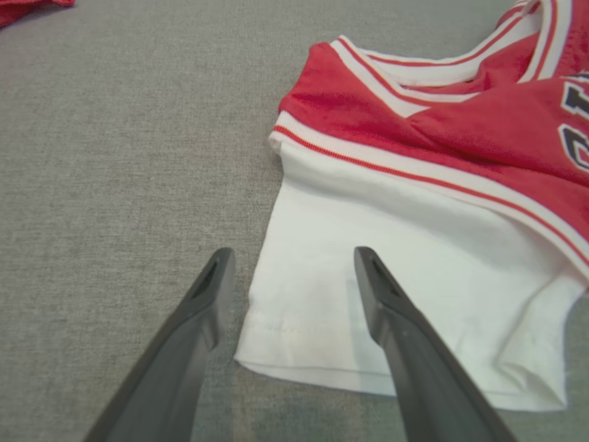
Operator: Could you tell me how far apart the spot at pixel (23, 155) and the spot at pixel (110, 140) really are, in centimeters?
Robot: 4.3 centimeters
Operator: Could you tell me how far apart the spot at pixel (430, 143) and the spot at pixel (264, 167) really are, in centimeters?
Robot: 8.0 centimeters
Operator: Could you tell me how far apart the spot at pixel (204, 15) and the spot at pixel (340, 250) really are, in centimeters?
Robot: 21.5 centimeters
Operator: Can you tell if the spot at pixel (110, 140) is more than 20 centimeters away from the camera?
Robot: nope
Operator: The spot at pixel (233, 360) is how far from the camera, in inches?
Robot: 4.3 inches
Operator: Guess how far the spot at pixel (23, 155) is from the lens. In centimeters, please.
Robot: 14.9 centimeters
